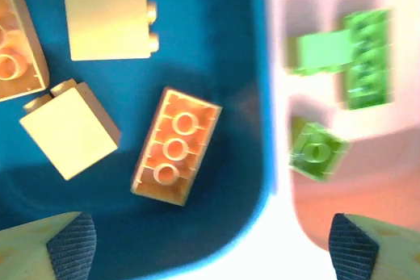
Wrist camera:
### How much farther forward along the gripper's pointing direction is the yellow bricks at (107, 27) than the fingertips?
Close to 3.4 in.

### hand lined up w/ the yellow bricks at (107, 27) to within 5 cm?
No

